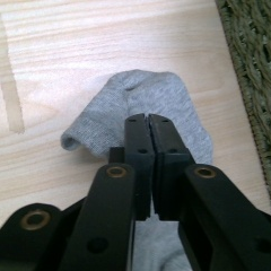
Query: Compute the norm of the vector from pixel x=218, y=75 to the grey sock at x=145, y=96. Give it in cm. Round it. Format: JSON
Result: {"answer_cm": 6}
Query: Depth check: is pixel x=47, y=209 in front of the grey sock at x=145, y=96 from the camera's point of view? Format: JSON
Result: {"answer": true}
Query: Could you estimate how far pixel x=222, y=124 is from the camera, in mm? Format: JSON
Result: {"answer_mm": 169}
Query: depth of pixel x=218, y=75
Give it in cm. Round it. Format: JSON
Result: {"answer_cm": 17}
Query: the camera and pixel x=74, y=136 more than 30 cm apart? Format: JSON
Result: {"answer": false}
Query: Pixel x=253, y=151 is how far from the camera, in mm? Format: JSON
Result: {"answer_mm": 169}
